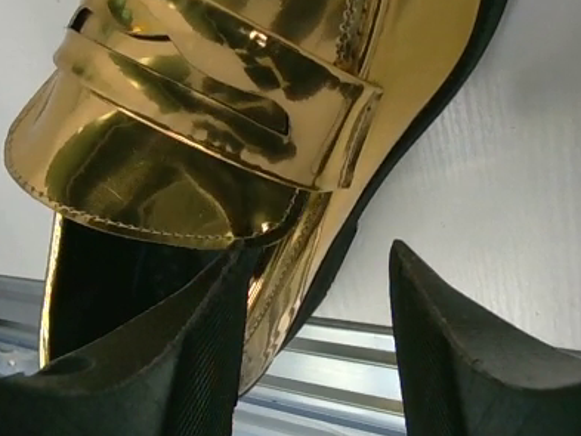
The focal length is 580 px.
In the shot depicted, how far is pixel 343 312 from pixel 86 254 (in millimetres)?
119

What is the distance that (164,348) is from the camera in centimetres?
8.2

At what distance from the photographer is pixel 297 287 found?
17.1 centimetres

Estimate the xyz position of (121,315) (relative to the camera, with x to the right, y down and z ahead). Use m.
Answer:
(-0.056, 0.032, 0.202)

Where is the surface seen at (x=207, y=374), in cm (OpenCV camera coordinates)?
(-1.3, 2.5, 9.6)

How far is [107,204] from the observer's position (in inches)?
5.11

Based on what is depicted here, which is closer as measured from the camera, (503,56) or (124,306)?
(503,56)

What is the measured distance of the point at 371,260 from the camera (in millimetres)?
236

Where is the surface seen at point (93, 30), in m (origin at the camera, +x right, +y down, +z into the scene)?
(-0.044, -0.043, 0.130)

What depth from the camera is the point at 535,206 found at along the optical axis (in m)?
0.186

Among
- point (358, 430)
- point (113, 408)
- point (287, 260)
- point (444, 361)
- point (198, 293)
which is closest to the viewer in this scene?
point (113, 408)

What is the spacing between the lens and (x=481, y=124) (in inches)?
7.09

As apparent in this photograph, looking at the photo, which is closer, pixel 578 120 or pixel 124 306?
pixel 578 120

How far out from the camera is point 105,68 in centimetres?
12.8

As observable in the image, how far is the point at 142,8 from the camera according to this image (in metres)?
0.124

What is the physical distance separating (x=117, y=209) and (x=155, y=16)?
0.140 ft

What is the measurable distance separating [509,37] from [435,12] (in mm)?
36

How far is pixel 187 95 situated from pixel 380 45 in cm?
4.5

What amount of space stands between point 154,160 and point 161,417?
0.229ft

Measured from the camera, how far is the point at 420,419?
0.327ft

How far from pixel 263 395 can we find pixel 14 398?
0.961 feet

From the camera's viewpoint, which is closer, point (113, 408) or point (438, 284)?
point (113, 408)

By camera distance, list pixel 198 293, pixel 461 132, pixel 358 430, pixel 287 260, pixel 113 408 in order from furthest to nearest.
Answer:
1. pixel 358 430
2. pixel 461 132
3. pixel 287 260
4. pixel 198 293
5. pixel 113 408
